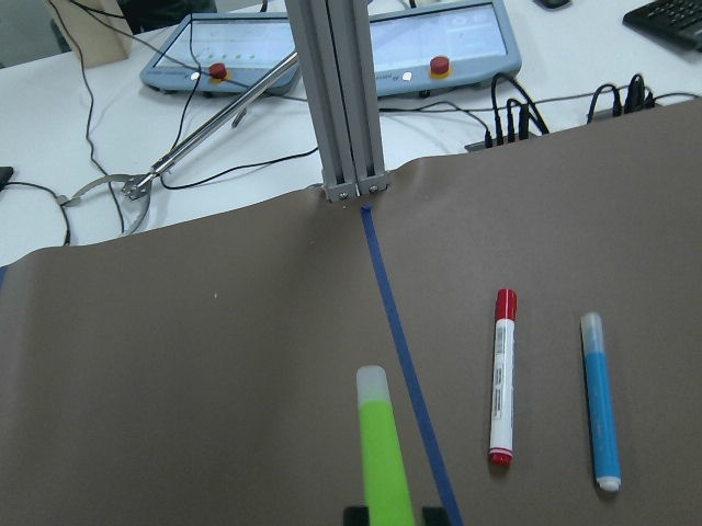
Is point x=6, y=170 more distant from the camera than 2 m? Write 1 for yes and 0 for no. 0
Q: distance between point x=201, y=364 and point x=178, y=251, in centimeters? That's roughly 14.2 cm.
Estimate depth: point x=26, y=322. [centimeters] Roughly 49.5 cm from the viewpoint.
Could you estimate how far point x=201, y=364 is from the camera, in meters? It's about 0.445 m away.
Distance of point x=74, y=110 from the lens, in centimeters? 92.1 cm, roughly.
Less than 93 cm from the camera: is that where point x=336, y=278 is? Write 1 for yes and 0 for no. 1
